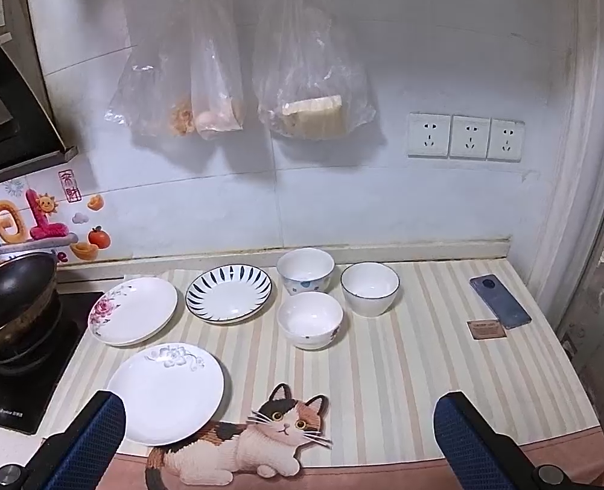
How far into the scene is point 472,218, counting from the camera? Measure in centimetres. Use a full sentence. By my estimate, point 472,218 is 78 centimetres from the camera.
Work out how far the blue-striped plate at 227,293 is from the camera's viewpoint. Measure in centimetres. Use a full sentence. Looking through the camera, the blue-striped plate at 227,293 is about 77 centimetres away.
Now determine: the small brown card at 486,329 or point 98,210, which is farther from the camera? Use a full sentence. Ranking the small brown card at 486,329 and point 98,210 by depth, the farther comes out as point 98,210.
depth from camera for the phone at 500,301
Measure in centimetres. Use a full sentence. The phone at 500,301 lies at roughly 69 centimetres from the camera.
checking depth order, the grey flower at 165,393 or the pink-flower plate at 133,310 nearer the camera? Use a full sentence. Between the grey flower at 165,393 and the pink-flower plate at 133,310, the lens is nearest to the grey flower.
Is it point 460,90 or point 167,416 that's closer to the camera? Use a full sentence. Comparing point 460,90 with point 167,416, the nearer to the camera is point 167,416.
